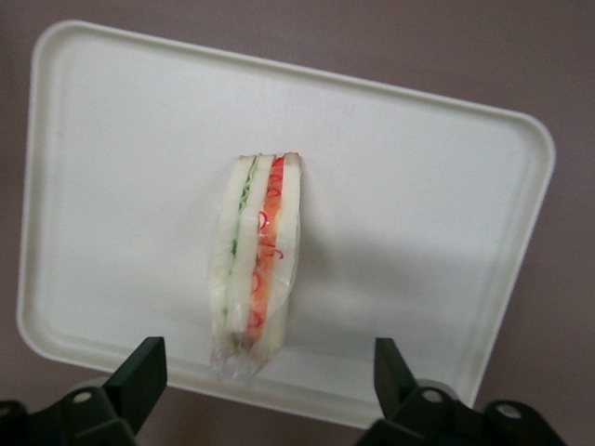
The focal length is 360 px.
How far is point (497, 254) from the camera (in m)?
0.273
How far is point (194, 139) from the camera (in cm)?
27.1
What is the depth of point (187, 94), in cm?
26.6
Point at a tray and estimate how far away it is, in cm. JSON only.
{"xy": [419, 186], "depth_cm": 26.8}
